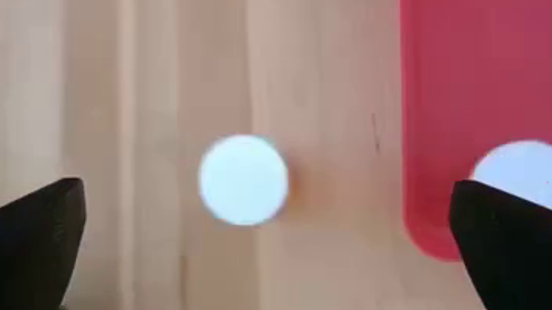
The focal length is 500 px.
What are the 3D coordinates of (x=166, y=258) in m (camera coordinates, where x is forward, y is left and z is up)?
(0.321, 0.071, -0.066)

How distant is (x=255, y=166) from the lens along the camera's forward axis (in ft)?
0.82

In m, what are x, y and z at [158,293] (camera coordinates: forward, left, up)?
(0.320, 0.075, -0.089)

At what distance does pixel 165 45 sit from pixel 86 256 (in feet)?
0.50

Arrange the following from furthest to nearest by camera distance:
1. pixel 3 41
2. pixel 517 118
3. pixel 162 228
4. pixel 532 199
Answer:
pixel 3 41 → pixel 162 228 → pixel 517 118 → pixel 532 199

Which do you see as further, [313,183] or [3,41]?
[3,41]

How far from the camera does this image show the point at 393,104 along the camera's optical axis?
12.09 inches

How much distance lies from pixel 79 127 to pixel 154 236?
0.10m

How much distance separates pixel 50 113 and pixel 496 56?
293 millimetres

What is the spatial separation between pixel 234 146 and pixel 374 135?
0.10 m

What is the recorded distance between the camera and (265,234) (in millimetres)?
312

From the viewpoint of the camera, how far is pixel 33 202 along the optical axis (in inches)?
3.51

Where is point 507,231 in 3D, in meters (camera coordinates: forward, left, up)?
(0.094, -0.039, -0.013)

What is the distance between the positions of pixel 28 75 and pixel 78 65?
43 mm

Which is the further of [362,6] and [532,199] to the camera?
[362,6]

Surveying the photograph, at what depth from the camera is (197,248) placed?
0.32 m

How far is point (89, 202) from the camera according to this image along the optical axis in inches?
13.16

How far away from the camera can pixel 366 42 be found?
1.027ft

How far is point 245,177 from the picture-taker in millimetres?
251

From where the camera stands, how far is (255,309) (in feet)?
1.01

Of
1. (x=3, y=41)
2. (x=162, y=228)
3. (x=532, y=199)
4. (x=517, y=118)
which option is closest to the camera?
(x=532, y=199)

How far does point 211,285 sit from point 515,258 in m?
0.24

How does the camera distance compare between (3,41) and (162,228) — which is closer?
(162,228)
